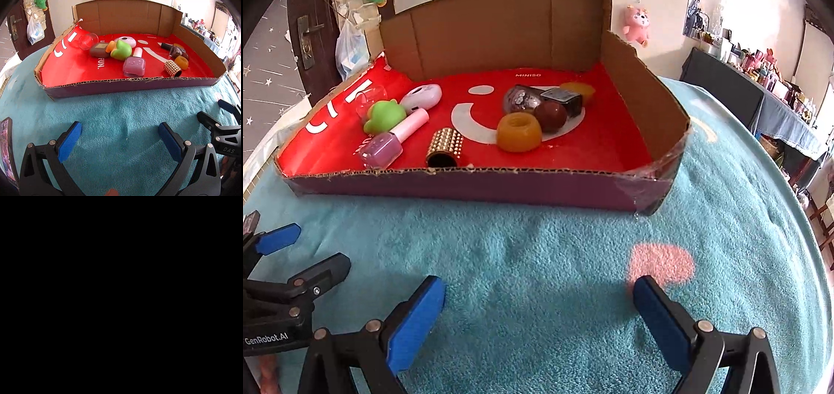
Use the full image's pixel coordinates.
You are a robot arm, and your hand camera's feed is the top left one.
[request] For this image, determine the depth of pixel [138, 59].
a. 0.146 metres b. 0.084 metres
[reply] a
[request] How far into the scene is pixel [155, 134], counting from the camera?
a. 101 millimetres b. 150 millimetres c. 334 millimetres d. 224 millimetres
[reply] a
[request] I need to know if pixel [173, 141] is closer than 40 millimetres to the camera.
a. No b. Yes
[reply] a
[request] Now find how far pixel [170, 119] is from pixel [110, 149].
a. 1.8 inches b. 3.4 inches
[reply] b
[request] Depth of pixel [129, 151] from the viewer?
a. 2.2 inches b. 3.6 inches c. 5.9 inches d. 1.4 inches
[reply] b
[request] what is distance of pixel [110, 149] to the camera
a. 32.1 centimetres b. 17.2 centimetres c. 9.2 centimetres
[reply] c
